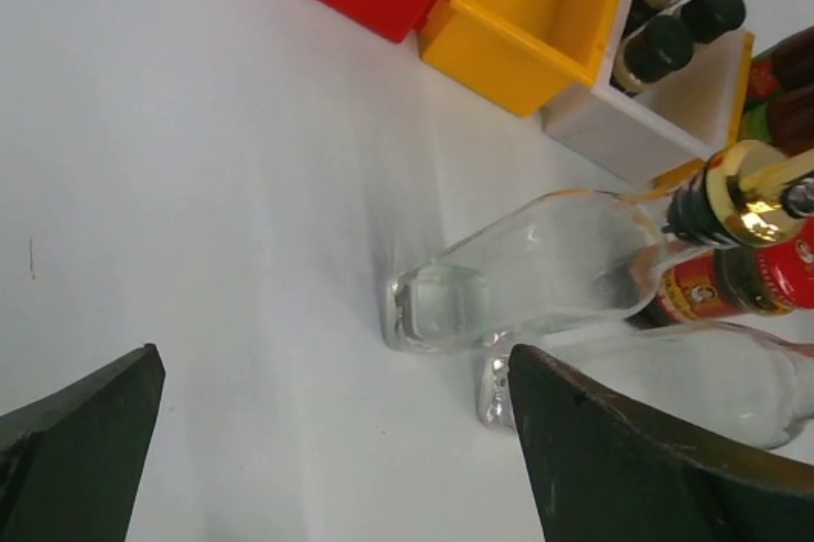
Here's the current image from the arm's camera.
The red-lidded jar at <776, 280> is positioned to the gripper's right.
